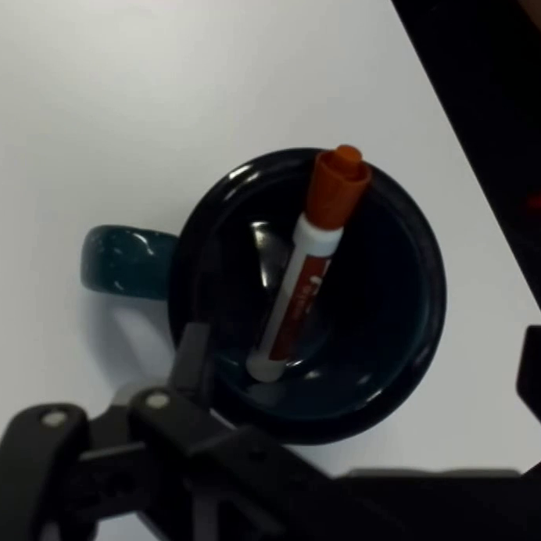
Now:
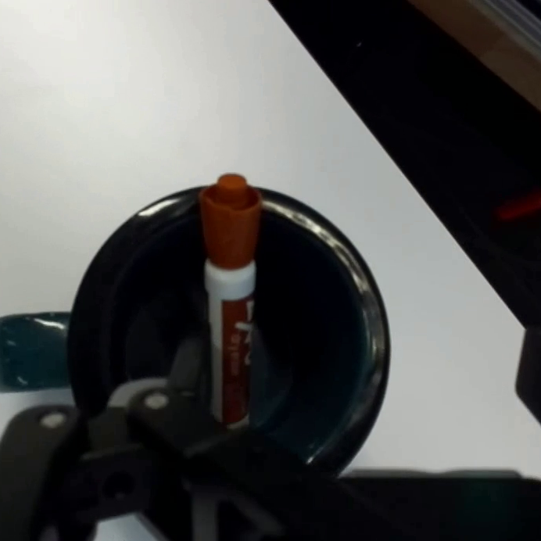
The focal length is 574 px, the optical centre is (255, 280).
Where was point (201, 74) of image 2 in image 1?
[298, 23]
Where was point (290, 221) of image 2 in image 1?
[382, 193]
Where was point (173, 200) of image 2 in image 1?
[286, 155]
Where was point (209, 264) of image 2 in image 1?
[304, 220]
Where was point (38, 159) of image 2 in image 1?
[134, 80]
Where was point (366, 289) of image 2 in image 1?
[434, 271]
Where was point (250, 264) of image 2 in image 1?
[340, 229]
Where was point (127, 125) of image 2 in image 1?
[221, 62]
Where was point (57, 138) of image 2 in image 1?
[154, 63]
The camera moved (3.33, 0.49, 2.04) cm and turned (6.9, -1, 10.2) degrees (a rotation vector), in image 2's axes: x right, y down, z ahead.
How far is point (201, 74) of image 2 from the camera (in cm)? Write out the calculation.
Same point in image 1: (298, 23)
Lens distortion: small
Without the rotation = (298, 23) rotated by (-6.9, 1, -10.2) degrees = (268, 97)
Shift in x = 268 - 201 = 67 px
Pixels from centre = 268 - 255 = 13 px
Depth = (focal length * move right - pixels from centre * move ahead) / shift = (574 * 3.33 - 13 * 2.04) / 67 = (1911.42 - 26.52) / 67 = 1884.9 / 67 = 28.1 cm
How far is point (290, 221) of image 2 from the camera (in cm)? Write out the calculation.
Same point in image 1: (382, 193)
Lens distortion: small
Without the rotation = (382, 193) rotated by (-6.9, 1, -10.2) degrees = (380, 241)
Shift in x = 380 - 290 = 90 px
Pixels from centre = 380 - 255 = 125 px
Depth = (focal length * move right - pixels from centre * move ahead) / shift = (574 * 3.33 - 125 * 2.04) / 90 = (1911.42 - 255) / 90 = 1656.42 / 90 = 18.4 cm
